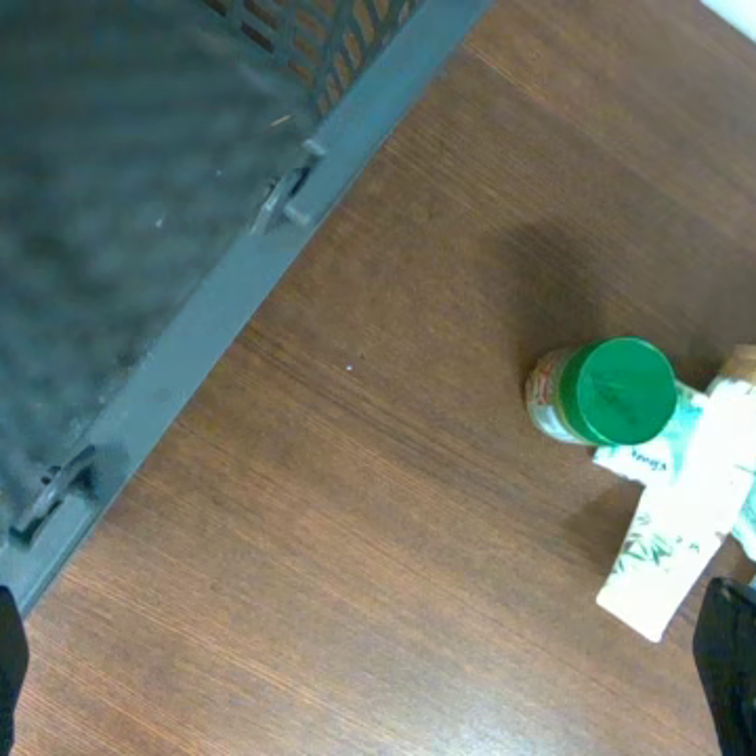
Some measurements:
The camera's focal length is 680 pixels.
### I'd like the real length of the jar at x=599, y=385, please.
Roughly 9.5 centimetres at its longest.

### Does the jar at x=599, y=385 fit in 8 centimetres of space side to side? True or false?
true

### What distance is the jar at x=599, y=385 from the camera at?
It's roughly 40.5 centimetres from the lens.

